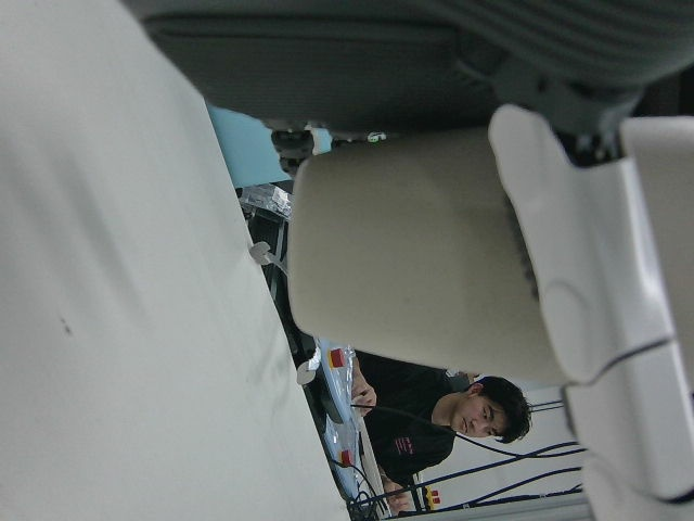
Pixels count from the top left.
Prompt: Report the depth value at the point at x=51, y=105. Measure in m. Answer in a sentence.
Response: It's about 0.277 m away.

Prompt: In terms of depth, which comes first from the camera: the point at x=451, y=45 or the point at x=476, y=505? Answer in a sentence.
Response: The point at x=451, y=45 is closer to the camera.

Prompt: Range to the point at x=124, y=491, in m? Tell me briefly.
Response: Roughly 0.271 m.

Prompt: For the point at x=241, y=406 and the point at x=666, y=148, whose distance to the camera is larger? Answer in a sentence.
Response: That would be the point at x=241, y=406.

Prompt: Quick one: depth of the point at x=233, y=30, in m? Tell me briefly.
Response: 0.080 m or so.

